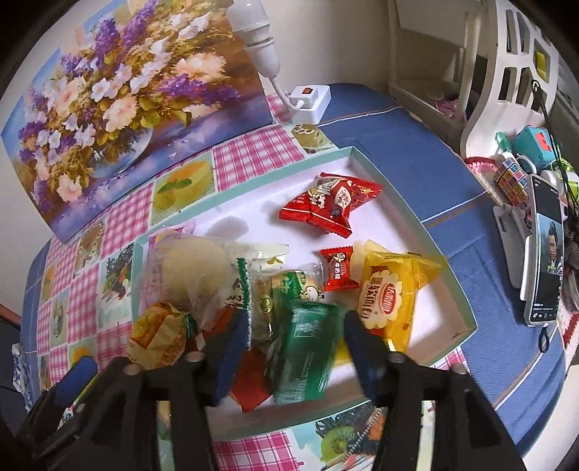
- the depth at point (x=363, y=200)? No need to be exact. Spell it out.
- Twenty centimetres.
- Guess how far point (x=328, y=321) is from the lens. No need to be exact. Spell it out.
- Eleven centimetres.
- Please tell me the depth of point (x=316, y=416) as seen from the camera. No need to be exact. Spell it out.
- Thirteen centimetres.
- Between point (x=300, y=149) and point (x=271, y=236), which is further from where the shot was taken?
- Point (x=300, y=149).
